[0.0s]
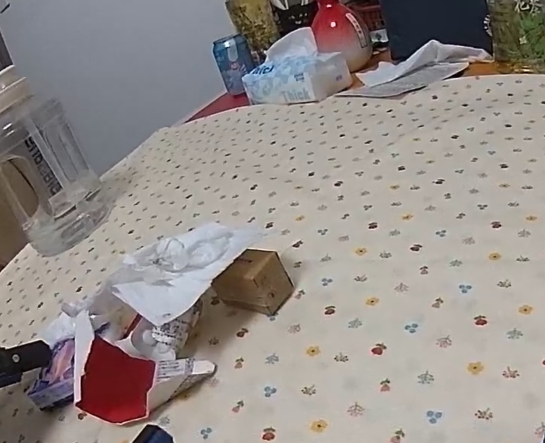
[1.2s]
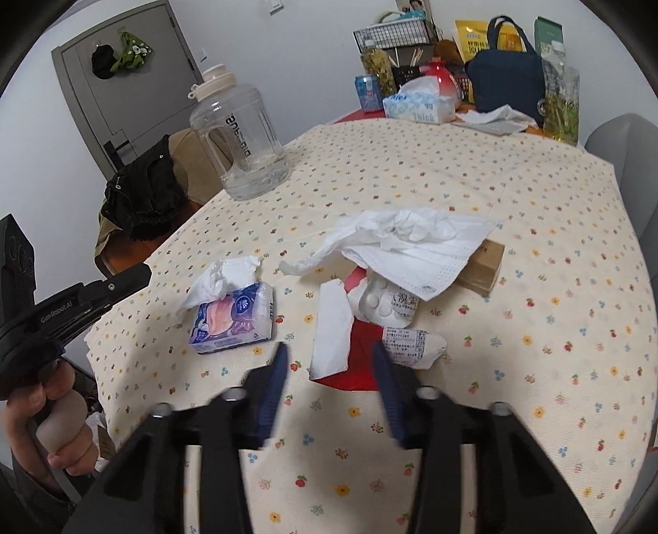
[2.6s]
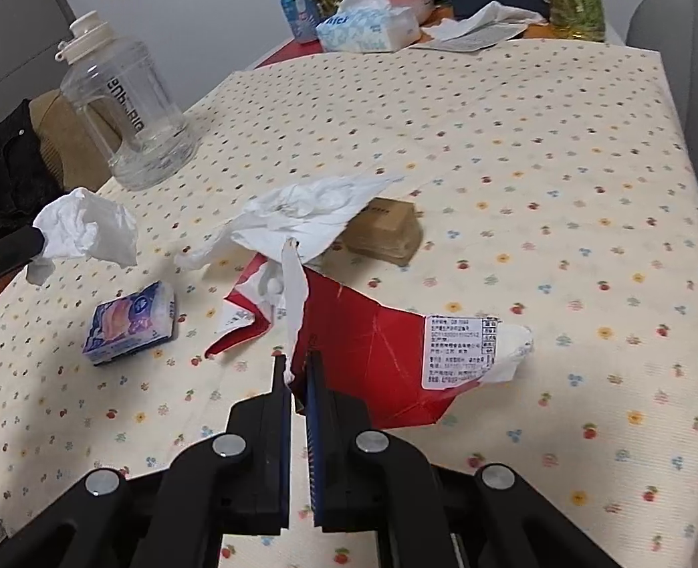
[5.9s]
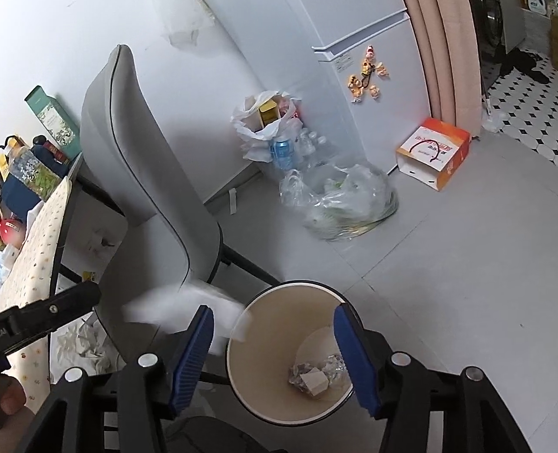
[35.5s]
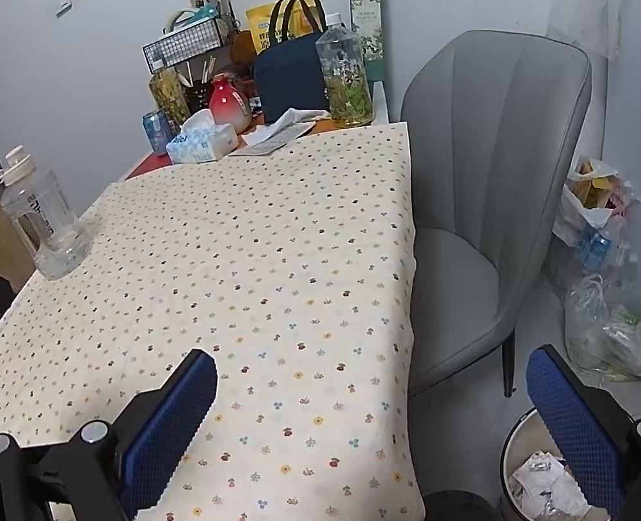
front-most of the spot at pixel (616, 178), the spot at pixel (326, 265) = the spot at pixel (326, 265)
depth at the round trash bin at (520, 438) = 55 cm
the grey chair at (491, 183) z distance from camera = 73 cm
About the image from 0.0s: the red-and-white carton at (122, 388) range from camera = 25 cm
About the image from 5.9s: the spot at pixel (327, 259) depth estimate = 93 cm
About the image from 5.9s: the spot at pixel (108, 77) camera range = 35 cm
